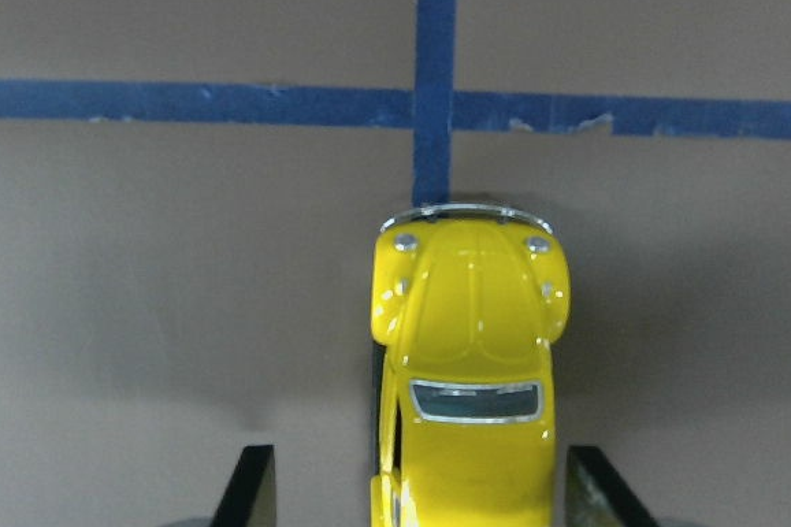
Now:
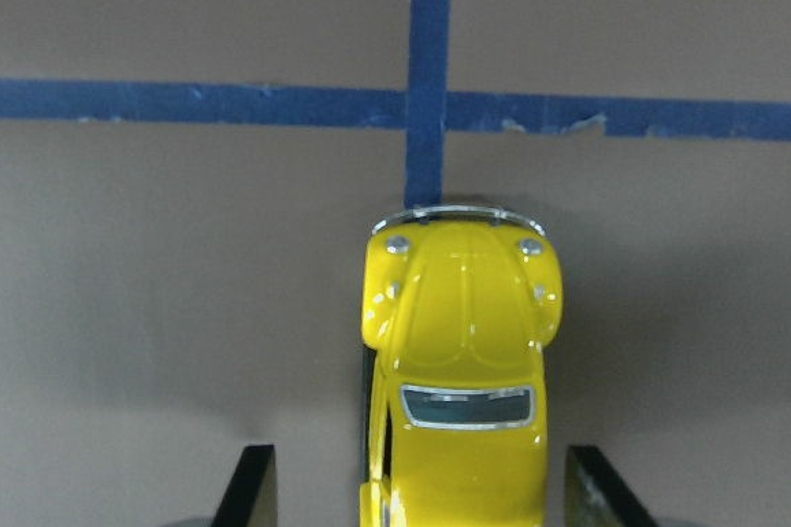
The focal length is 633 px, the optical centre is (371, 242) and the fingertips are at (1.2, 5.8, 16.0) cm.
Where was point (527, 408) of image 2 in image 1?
[535, 403]
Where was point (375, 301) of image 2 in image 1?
[384, 298]
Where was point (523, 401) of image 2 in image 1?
[531, 396]
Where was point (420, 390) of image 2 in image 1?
[429, 385]
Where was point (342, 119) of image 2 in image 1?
[350, 119]
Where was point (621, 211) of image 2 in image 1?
[629, 209]
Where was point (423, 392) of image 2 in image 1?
[432, 386]
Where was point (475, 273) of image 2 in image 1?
[483, 270]
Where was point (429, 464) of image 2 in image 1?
[439, 457]
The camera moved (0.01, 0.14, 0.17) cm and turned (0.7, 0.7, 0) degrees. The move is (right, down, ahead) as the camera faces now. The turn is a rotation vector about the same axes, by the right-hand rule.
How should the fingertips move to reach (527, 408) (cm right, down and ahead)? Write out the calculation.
Match in image 1: (535, 403)
Lens distortion: small
Corrected for the turn = (535, 403) rotated by (-0.7, -0.7, 0) degrees = (527, 411)
Parallax in y = 411 − 408 = 3 px, too small to triangulate
Depth ≈ 14.1 cm
Right of the camera = (x − centre x) × depth ÷ focal length = (527 − 371) × 14.1 ÷ 633 = 3.5 cm
Down from the camera = (y − centre y) × depth ÷ focal length = (408 − 242) × 14.1 ÷ 633 = 3.7 cm
Offset = (right, down, depth) − fingertips = (3.5, 3.7, 14.1) − (1.2, 5.8, 16.0) = (2.3, -2.1, -1.9) cm
Between the fingers? no
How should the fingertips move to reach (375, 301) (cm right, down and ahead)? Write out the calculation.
Match in image 1: (384, 298)
Lens distortion: small
Corrected for the turn = (384, 298) rotated by (-0.7, -0.7, 0) degrees = (376, 306)
Parallax in y = 306 − 301 = 5 px, too small to triangulate
Depth ≈ 15.1 cm
Right of the camera = (x − centre x) × depth ÷ focal length = (375 − 371) × 15.1 ÷ 633 = 0.1 cm
Down from the camera = (y − centre y) × depth ÷ focal length = (301 − 242) × 15.1 ÷ 633 = 1.4 cm
Offset = (right, down, depth) − fingertips = (0.1, 1.4, 15.1) − (1.2, 5.8, 16.0) = (-1.1, -4.4, -0.9) cm
Between the fingers? no
